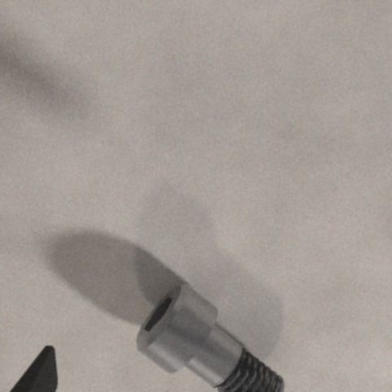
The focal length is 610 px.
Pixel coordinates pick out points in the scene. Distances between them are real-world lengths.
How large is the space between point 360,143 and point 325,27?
0.045 meters

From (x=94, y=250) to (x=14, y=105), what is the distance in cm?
6.4

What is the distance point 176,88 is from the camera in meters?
0.224

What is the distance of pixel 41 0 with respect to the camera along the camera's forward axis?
0.715 ft

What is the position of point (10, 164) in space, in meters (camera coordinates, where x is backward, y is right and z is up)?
(-0.238, -0.071, 0.012)

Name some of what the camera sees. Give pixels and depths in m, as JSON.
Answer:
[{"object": "bolt", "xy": [201, 346], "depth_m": 0.224}]

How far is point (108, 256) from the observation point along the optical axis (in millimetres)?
247

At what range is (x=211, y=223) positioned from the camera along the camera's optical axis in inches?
9.43

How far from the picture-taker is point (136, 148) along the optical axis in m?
0.232

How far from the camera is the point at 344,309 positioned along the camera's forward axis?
0.247 m

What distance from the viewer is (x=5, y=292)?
0.255 meters

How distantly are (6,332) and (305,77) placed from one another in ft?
0.529

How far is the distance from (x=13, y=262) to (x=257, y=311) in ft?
0.330

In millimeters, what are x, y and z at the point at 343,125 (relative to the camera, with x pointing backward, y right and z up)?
(-223, 55, 26)

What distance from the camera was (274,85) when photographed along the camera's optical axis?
22.1 centimetres
